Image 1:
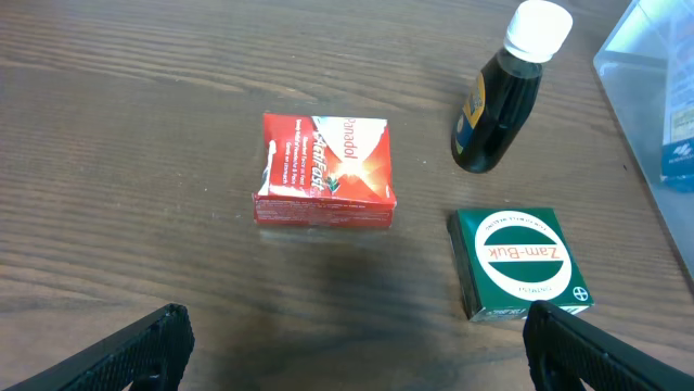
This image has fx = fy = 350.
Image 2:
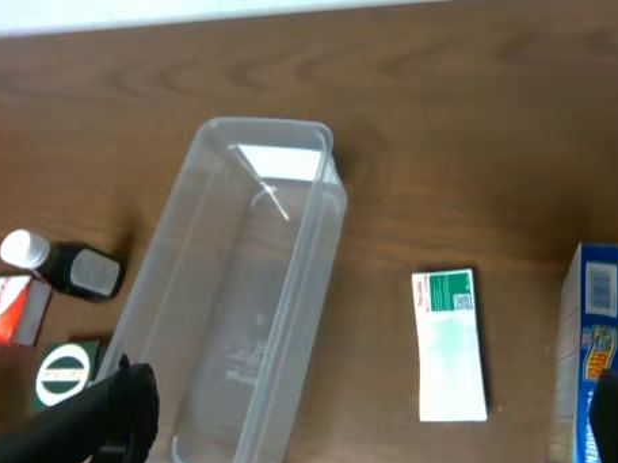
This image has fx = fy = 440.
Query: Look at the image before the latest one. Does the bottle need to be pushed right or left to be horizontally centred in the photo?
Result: left
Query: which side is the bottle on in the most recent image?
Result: left
